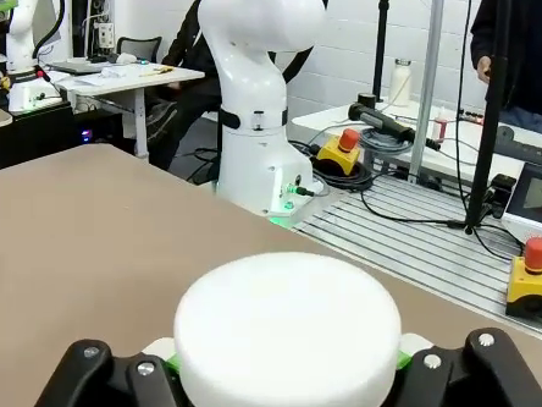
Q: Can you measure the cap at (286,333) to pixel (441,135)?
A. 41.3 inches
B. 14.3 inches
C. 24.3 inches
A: A
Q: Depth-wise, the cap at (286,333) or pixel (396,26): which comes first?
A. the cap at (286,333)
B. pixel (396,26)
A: A
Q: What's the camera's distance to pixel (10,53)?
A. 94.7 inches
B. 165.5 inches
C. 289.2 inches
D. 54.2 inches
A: D
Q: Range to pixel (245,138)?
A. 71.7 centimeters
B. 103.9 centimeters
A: A
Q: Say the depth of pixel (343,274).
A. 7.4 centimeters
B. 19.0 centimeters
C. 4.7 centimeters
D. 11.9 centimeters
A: D
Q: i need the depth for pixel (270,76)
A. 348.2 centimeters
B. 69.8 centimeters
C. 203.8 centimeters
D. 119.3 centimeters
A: B
